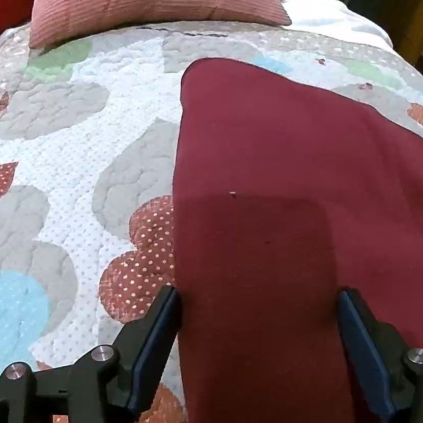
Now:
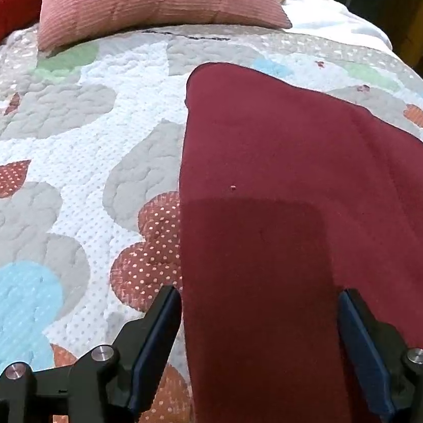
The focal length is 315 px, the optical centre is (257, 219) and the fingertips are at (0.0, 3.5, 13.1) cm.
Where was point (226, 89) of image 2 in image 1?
[223, 86]
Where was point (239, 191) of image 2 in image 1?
[238, 190]
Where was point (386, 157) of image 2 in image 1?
[391, 156]
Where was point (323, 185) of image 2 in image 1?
[326, 183]
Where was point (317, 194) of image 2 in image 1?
[319, 192]
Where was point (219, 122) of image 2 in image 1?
[216, 119]
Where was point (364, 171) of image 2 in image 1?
[369, 172]
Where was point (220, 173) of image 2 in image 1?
[217, 171]
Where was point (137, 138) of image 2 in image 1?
[129, 138]
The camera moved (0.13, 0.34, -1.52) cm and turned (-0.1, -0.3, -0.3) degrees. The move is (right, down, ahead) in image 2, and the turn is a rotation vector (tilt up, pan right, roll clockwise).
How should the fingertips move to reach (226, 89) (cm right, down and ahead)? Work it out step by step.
In image 1: (223, 86)
Lens distortion: too large to triangulate
Depth ~ 18.1 cm
Right of the camera ~ -1.9 cm
Down from the camera ~ -8.0 cm
Offset = (right, down, depth) - fingertips = (-1.9, -8.0, 18.1) - (0.0, 3.5, 13.1) = (-1.9, -11.5, 5.0) cm
Between the fingers? no
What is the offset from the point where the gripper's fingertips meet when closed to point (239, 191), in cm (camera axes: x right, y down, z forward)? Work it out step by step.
In image 1: (238, 190)
Lens distortion: small
With the camera's turn undone = (238, 190) rotated by (0.1, 0.3, 0.3) degrees = (240, 189)
Shift in y = 189 - 191 = -2 px, too small to triangulate
Depth ~ 14.0 cm
Right of the camera = (x - centre x) * depth / focal length = (239 - 257) * 14.0 / 315 = -0.8 cm
Down from the camera = (y - centre y) * depth / focal length = (191 - 219) * 14.0 / 315 = -1.2 cm
Offset = (right, down, depth) - fingertips = (-0.8, -1.2, 14.0) - (0.0, 3.5, 13.1) = (-0.8, -4.7, 0.9) cm
Between the fingers? no
